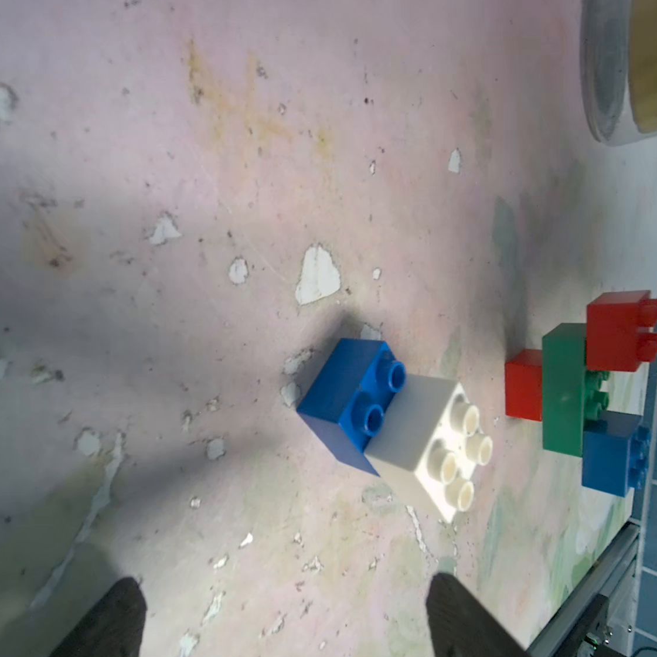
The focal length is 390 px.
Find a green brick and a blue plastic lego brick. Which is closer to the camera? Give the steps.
Green brick: at (576, 403), depth ≈ 20.3 cm
Blue plastic lego brick: at (361, 379), depth ≈ 12.2 cm
Compare the depths: 12.2 < 20.3
Closer: blue plastic lego brick
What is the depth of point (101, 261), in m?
0.089
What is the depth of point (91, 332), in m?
0.089
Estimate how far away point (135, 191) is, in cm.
9.2
